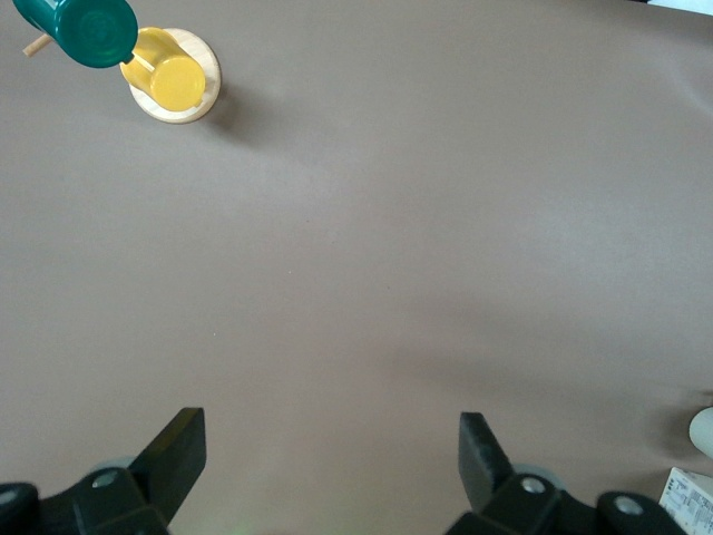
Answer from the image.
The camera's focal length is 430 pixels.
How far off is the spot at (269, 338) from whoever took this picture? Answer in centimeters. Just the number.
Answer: 67.3
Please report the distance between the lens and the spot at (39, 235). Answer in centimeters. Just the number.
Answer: 66.1
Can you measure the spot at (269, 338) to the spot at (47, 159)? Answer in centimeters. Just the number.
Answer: 43.0
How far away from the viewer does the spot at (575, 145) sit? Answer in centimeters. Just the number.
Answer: 63.6
